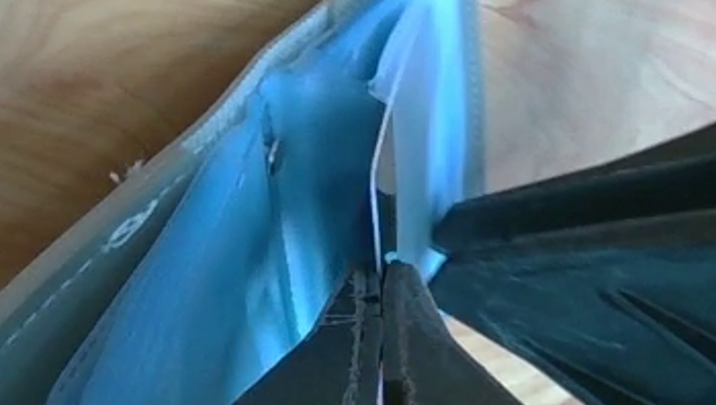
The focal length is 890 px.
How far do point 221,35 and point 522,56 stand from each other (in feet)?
0.356

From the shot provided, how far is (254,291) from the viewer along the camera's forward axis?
0.145 meters

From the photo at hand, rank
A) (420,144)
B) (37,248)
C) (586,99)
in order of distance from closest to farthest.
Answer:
(37,248), (420,144), (586,99)

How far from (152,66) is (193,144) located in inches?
0.53

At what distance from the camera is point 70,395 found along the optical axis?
124 mm

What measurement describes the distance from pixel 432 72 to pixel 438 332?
0.078 m

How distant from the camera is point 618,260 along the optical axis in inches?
6.58

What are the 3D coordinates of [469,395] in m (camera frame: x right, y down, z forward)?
(0.011, 0.019, 0.090)

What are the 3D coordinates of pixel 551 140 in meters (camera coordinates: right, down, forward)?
(0.057, -0.018, 0.258)

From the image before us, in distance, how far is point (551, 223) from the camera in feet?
0.611

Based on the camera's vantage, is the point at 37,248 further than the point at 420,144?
No

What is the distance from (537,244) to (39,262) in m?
0.094

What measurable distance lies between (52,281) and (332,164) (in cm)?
4.7

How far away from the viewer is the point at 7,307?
12.4cm

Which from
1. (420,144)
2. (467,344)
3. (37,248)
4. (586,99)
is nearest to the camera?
(37,248)

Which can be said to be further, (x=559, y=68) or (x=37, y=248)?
(x=559, y=68)

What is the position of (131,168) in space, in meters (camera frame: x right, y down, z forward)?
(-0.035, -0.005, 0.140)

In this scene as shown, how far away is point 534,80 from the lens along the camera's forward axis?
240 millimetres

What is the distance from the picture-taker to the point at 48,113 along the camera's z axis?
0.125 m

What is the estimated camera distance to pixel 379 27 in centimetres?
16.2

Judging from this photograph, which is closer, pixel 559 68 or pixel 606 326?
pixel 606 326

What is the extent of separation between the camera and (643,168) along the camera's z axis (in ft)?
0.624

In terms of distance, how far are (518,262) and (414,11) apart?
0.175 feet
